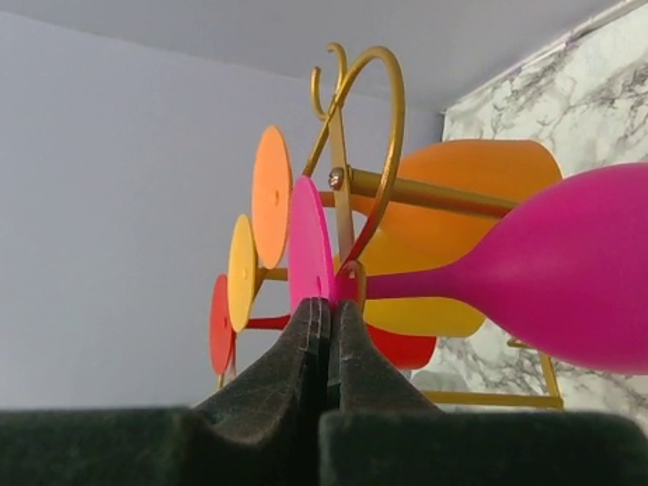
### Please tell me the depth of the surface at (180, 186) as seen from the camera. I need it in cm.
That's 83.2 cm.

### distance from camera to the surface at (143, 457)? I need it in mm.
About 32 mm from the camera.

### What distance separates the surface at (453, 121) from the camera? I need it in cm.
Somewhere near 86.3 cm.

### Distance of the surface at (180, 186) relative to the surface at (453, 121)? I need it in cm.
It comes to 43.6 cm.

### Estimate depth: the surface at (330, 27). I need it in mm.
About 702 mm.

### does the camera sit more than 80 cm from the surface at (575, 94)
no

